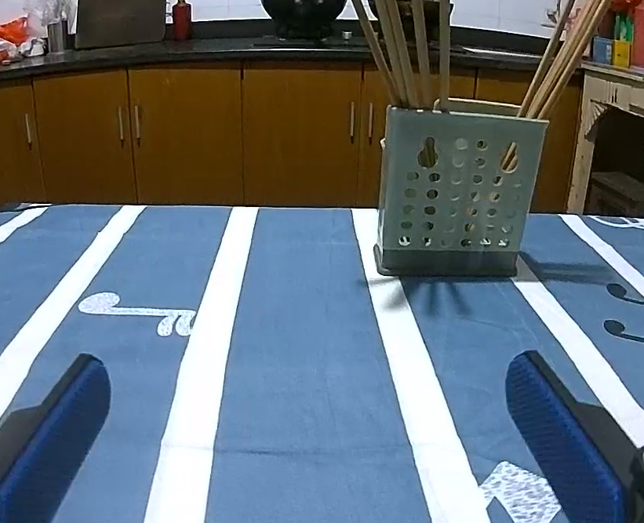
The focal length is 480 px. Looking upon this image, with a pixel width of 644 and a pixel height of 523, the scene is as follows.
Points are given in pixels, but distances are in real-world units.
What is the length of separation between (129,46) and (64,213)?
1604 mm

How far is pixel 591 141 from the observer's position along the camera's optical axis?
1.447 meters

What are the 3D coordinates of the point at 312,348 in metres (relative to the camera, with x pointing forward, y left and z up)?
(0.324, 0.006, -0.059)

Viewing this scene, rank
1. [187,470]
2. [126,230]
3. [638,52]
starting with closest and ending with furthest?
[187,470], [126,230], [638,52]

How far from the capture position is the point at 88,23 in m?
1.750

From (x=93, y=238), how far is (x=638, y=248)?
2.006 feet

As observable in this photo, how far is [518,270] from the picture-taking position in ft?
1.409

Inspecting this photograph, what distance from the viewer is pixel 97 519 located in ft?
0.615

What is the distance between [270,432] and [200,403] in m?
0.047

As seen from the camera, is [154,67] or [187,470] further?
[154,67]

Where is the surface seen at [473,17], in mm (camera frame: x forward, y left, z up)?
(1868, -683, 1071)

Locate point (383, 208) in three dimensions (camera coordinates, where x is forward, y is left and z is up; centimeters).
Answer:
(39.8, -5.2, 4.4)

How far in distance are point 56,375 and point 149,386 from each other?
0.066m

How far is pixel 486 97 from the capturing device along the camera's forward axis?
4.872 feet

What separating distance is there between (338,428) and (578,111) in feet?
5.422

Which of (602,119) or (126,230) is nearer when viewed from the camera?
(126,230)

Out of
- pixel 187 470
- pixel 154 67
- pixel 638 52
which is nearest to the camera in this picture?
pixel 187 470

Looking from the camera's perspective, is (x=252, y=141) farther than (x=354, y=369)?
Yes

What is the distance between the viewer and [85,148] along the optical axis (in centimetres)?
150.9

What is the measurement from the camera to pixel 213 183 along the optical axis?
1595 mm

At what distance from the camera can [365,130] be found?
153.1 cm

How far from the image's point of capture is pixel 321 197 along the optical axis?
64.53 inches

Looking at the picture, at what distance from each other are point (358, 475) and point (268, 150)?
1.418 meters
